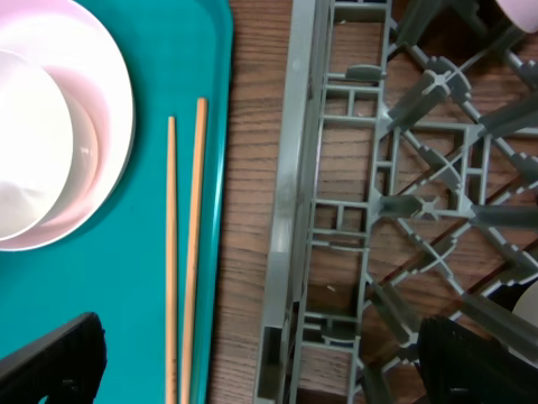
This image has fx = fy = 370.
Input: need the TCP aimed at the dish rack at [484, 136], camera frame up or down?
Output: up
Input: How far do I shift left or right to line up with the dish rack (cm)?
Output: right: 13.0
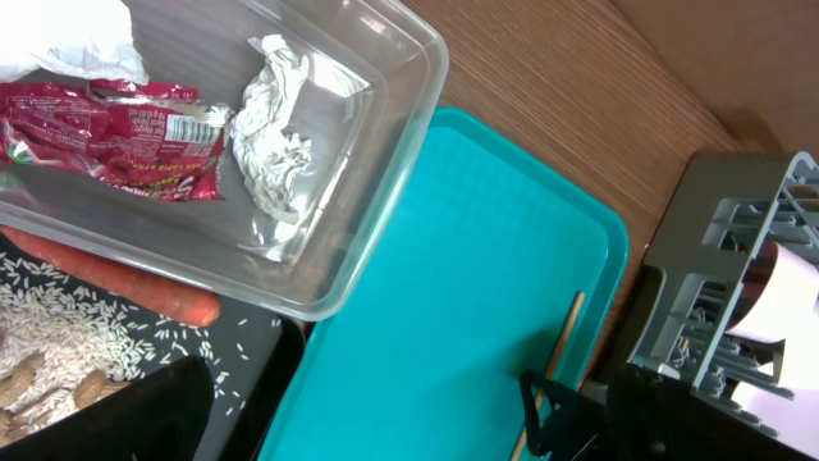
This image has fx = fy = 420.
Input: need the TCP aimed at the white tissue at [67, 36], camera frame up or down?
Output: up
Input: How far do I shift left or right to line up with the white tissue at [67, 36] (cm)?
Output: left: 19.5
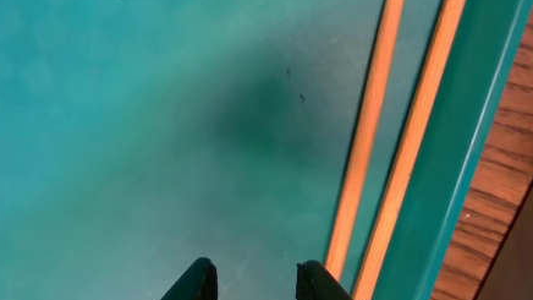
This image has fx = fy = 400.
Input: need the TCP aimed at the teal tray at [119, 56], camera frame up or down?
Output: up
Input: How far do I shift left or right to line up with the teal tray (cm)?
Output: left: 5.2
